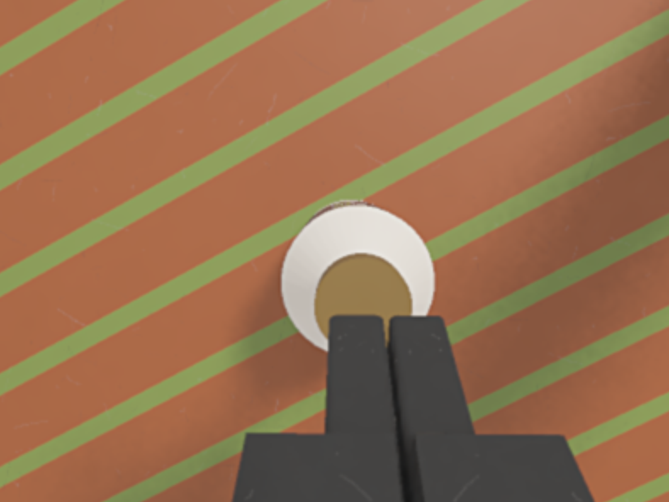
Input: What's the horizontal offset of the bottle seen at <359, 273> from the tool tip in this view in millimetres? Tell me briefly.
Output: 4 millimeters to the left, roughly.
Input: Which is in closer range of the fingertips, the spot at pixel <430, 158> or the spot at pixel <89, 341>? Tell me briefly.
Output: The spot at pixel <430, 158> — that one's closer.
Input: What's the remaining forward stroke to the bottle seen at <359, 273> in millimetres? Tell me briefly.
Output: 49 millimeters more.
